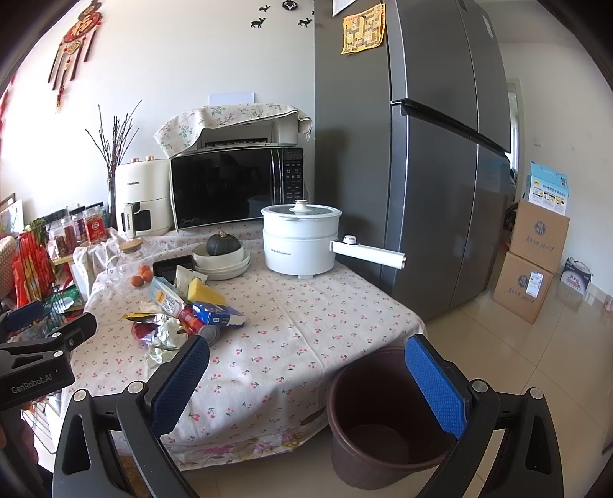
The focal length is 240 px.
When you look at this picture and think about how far things are from the camera, which would you say is nearer, pixel column 352, row 248 or pixel column 184, row 322? Answer in a sentence.

In the comparison between pixel column 352, row 248 and pixel column 184, row 322, the closer to the camera is pixel column 184, row 322.

I want to know how far pixel column 359, row 349 is from the camera. A rough figure will do. Answer in a sentence.

Measured from the camera, pixel column 359, row 349 is 391 mm away.

From the viewpoint of this shot, is pixel column 288, row 100 under 500 mm away? Reply YES or NO.

NO

What's nearer the camera in this picture, pixel column 229, row 337 or pixel column 455, row 126? Answer in a sentence.

Between pixel column 229, row 337 and pixel column 455, row 126, the lens is nearest to pixel column 229, row 337.

how far between pixel column 229, row 337 and pixel column 359, row 349
A rough figure will do. Answer in a sentence.

Measured point to point, pixel column 229, row 337 and pixel column 359, row 349 are 243 mm apart.

What's the depth to pixel column 203, row 183? A rough figure will do. Answer in a sentence.

Pixel column 203, row 183 sits 660 mm from the camera.

Roughly how far is pixel column 288, row 100 from pixel column 455, row 126 in the actual scene? A rough figure will do. Answer in a sentence.

Measured in 3D, the distance from pixel column 288, row 100 to pixel column 455, row 126 is 752 mm.

